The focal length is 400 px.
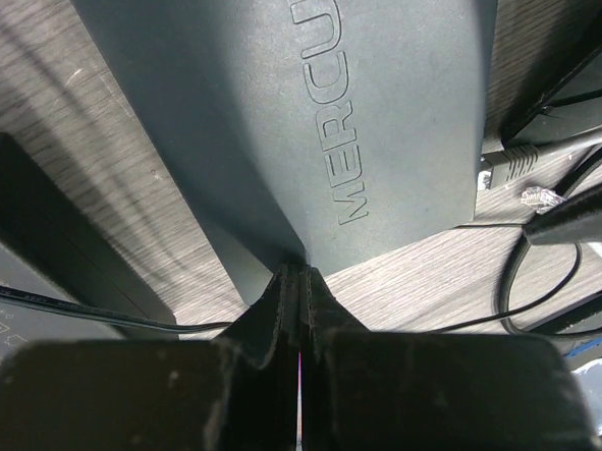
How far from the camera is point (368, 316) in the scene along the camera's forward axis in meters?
0.235

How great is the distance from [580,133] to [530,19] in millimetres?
54

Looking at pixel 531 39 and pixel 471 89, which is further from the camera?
pixel 531 39

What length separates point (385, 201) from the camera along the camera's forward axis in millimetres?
140

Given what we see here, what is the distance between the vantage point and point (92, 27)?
0.086 metres

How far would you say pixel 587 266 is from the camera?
27.5 cm

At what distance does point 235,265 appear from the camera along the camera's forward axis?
14.1cm

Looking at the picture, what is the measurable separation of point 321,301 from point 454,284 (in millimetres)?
164

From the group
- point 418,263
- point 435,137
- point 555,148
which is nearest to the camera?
point 435,137

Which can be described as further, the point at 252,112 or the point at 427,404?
the point at 252,112

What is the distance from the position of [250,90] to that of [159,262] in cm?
9.1

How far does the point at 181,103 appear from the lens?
100 mm

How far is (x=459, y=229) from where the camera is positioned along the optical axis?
20.6cm

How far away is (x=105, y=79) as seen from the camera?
113 mm

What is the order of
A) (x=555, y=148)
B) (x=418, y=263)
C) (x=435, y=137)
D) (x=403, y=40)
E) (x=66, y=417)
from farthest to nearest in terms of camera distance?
(x=418, y=263), (x=555, y=148), (x=435, y=137), (x=403, y=40), (x=66, y=417)

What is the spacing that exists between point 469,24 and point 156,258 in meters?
0.136

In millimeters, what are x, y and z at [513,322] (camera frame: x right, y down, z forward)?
(162, 74, 301)

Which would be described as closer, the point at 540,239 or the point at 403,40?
the point at 403,40

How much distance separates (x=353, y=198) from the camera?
13.5cm

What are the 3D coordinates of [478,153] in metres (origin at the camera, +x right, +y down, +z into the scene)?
(0.062, -0.025, 0.138)

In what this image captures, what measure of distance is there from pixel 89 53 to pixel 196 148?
0.039m

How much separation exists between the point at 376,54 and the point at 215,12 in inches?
1.66

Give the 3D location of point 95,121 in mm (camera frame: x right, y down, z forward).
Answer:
(-62, -31, 120)
